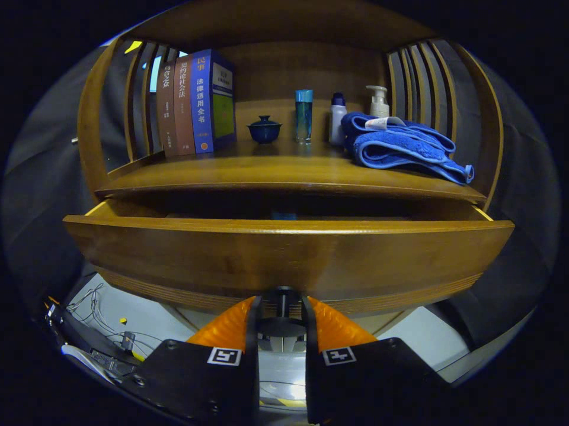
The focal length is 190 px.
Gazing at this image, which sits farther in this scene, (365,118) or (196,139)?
(196,139)

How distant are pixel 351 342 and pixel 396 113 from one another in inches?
20.15

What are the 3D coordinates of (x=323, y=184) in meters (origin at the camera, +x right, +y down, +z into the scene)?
(0.032, -0.027, 0.154)

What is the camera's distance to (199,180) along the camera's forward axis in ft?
0.555

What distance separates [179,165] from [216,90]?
0.670ft

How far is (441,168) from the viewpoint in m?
0.182

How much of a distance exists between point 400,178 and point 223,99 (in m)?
0.379

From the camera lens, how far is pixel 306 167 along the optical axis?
0.199 meters

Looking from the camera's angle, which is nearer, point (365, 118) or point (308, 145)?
point (365, 118)

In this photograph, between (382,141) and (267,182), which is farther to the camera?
(382,141)

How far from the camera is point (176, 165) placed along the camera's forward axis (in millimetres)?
243

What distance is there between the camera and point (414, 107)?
0.920ft

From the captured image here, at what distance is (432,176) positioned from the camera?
0.635 ft

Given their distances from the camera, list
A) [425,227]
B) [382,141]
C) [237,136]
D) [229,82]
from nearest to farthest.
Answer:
1. [425,227]
2. [382,141]
3. [229,82]
4. [237,136]

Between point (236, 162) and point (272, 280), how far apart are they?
0.171m

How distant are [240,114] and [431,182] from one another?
46.4 centimetres

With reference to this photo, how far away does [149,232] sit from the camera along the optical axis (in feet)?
0.350

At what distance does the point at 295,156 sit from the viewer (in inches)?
9.83

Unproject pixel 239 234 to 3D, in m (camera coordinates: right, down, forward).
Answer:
(-0.025, 0.013, 0.103)

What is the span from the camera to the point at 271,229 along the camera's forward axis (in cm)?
10.4

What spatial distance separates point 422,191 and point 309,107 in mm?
303

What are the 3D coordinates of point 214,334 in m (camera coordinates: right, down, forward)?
(-0.036, 0.072, 0.077)

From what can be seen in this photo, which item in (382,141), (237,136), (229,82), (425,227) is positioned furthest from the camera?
(237,136)
